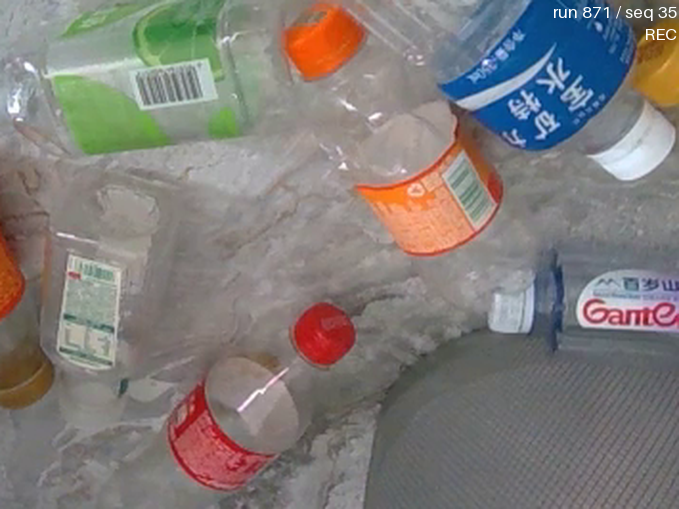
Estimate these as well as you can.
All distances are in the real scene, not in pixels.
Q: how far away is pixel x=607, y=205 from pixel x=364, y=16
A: In the real scene, pixel x=364, y=16 and pixel x=607, y=205 are separated by 164mm, point to point.
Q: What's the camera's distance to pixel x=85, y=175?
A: The depth at pixel x=85, y=175 is 388mm.
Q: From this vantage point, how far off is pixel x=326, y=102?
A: The depth at pixel x=326, y=102 is 308mm.
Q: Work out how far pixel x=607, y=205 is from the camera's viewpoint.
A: Measured from the camera, pixel x=607, y=205 is 373mm away.
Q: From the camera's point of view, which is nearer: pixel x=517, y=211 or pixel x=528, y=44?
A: Looking at pixel x=517, y=211 and pixel x=528, y=44, the camera sits closer to pixel x=528, y=44.
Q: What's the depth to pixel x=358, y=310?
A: The distance from the camera to pixel x=358, y=310 is 427mm.
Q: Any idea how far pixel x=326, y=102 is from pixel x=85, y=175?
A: Measured point to point, pixel x=326, y=102 and pixel x=85, y=175 are 154mm apart.
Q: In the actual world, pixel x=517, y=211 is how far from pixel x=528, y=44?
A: Going straight from pixel x=517, y=211 to pixel x=528, y=44 covers 126mm.
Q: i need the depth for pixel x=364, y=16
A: The depth of pixel x=364, y=16 is 281mm.
